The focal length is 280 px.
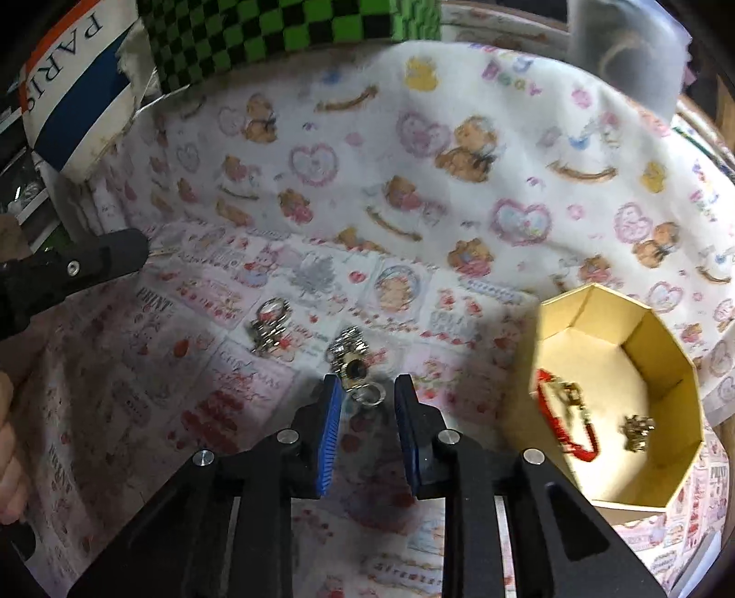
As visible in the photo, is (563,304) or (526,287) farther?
(526,287)

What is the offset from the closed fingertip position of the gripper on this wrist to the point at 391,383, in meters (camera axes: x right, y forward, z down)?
(0.011, 0.005, -0.001)

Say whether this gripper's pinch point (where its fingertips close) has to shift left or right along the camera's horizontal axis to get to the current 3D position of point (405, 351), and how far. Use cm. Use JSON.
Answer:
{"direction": "right", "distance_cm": 1.9}

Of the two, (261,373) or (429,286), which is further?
(429,286)

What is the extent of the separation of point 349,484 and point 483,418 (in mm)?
68

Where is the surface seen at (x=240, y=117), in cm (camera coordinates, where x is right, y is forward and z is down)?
(-8.6, 14.3, -13.0)

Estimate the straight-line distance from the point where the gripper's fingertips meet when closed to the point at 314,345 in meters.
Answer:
0.04

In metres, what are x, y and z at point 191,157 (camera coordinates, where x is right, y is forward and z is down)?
(-0.152, 0.183, -0.132)

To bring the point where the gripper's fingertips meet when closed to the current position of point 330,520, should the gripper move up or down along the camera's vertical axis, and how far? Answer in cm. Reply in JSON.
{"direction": "down", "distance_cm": 5.0}

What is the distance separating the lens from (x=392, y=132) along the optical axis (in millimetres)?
128

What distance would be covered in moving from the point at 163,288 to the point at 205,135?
0.12m

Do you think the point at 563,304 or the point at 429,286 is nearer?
the point at 563,304

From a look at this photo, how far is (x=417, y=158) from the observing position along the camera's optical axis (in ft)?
0.44

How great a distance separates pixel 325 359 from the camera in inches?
5.68

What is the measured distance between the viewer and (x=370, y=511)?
0.310ft

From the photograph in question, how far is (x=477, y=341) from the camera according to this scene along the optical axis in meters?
0.15

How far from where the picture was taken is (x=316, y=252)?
19.7cm

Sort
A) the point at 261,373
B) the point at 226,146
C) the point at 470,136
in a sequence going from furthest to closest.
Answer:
1. the point at 226,146
2. the point at 261,373
3. the point at 470,136

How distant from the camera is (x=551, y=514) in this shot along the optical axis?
1.67 inches

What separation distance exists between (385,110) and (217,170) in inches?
5.88

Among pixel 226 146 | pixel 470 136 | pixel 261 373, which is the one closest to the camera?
pixel 470 136

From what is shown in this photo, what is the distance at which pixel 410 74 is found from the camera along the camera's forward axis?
0.10 metres

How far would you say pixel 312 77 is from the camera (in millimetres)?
113

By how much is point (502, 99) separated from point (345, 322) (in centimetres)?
14.5

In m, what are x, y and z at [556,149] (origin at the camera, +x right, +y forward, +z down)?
(0.092, 0.098, -0.078)

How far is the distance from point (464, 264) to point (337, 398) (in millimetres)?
123

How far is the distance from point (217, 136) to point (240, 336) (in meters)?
0.15
